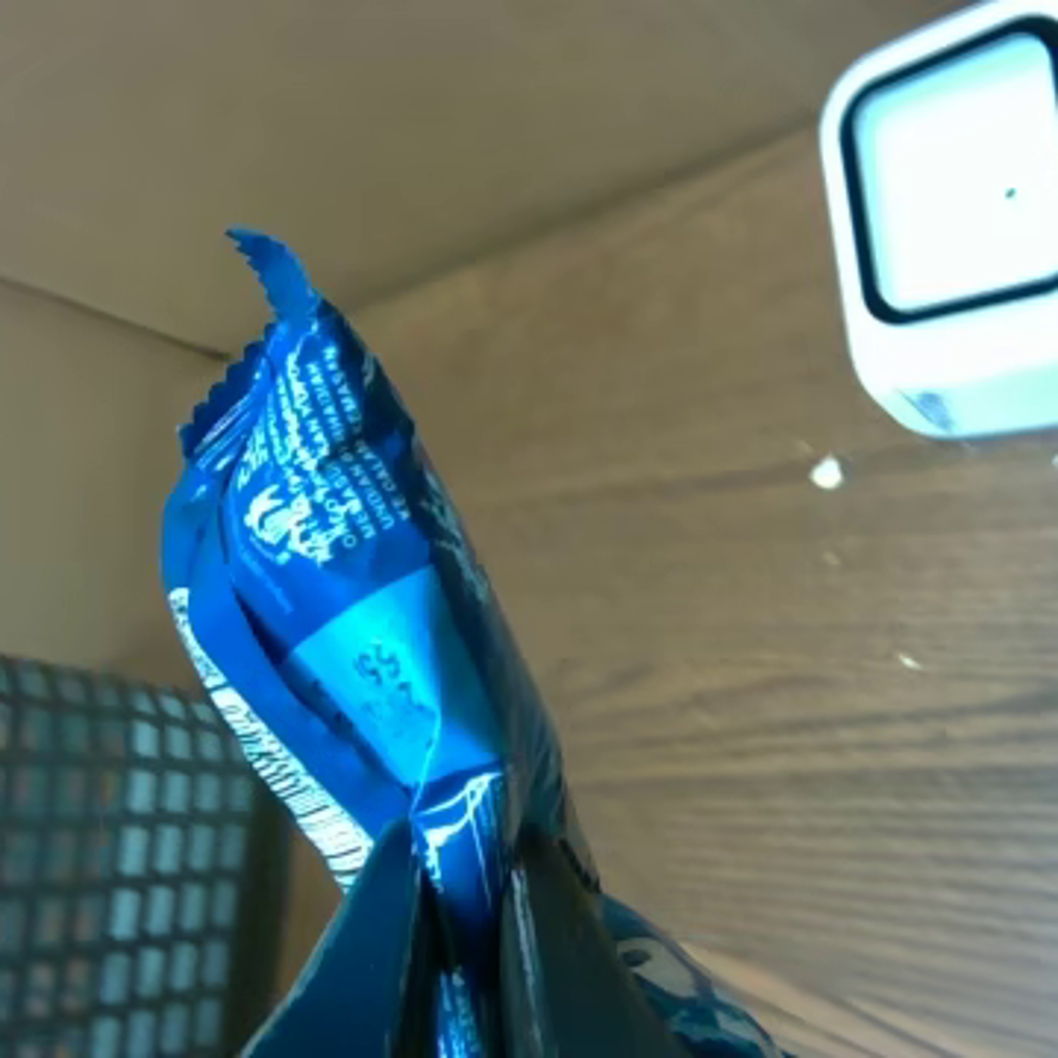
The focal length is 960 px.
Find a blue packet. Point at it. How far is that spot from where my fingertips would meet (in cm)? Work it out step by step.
Where the fingertips would meet: pixel (465, 875), depth ~ 9.5 cm
Blue packet: pixel (354, 656), depth ~ 8.5 cm
Forward = object depth - fingertip depth = 8.5 - 9.5 = -1.0 cm
Right of the fingertips ~ -1.0 cm
Down from the fingertips ~ -2.3 cm
Straight-line distance = sqrt(forward**2 + right**2 + down**2) = sqrt((-1.0)**2 + (-1.0)**2 + (-2.3)**2) = 2.7 cm
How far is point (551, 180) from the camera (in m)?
0.535
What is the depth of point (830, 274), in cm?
42.0
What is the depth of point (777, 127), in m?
0.456
